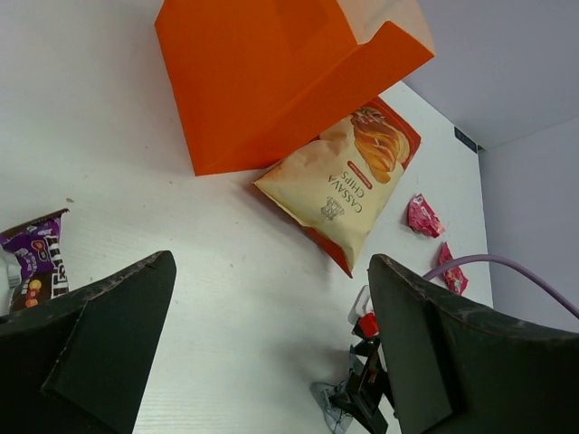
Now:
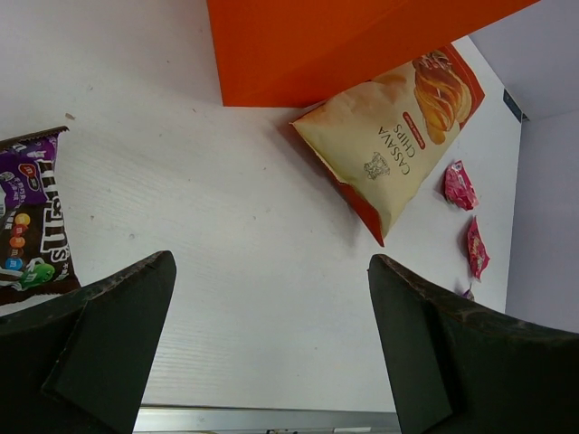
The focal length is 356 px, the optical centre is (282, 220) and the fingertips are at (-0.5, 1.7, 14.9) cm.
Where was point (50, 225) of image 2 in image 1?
[57, 286]
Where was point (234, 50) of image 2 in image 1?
[198, 131]
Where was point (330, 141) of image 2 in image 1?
[288, 193]
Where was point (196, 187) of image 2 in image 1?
[178, 245]
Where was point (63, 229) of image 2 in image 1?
[68, 289]
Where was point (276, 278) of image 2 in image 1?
[257, 317]
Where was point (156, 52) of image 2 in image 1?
[136, 142]
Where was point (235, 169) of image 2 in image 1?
[210, 226]
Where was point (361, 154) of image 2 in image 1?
[316, 200]
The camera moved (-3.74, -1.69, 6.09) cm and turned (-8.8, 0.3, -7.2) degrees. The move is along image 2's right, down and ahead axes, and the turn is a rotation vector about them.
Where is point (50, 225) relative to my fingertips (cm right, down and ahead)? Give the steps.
In image 1: (57, 286)
Lens distortion: small, but the parallax is too slight for a reliable depth
Depth ≈ 23.6 cm
Right of the camera ≈ -15.6 cm
Down from the camera ≈ 0.3 cm
Offset = (right, down, depth) - fingertips = (-15.6, 0.3, 23.6) - (-0.5, 1.7, 14.9) = (-15.1, -1.4, 8.7) cm
If I closed now, would that point be between the fingertips? no
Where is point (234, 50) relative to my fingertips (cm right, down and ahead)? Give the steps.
In image 1: (198, 131)
Lens distortion: small
Without the rotation = (198, 131) rotated by (8.8, -0.3, 7.2) degrees = (207, 59)
Parallax in x = 207 - 234 = -27 px
Pixels from centre = 207 - 282 = -75 px
Depth = (focal length * move right - pixels from centre * move ahead) / parallax = (356 * (-3.74) - (-75) * 6.09) / (-27) = (-1331.44 - (-456.75)) / (-27) = -874.69 / (-27) = 32.4 cm
Right of the camera ≈ -4.4 cm
Down from the camera ≈ -15.6 cm
Offset = (right, down, depth) - fingertips = (-4.4, -15.6, 32.4) - (-0.5, 1.7, 14.9) = (-3.9, -17.3, 17.5) cm
If I closed now, would that point be between the fingertips? no
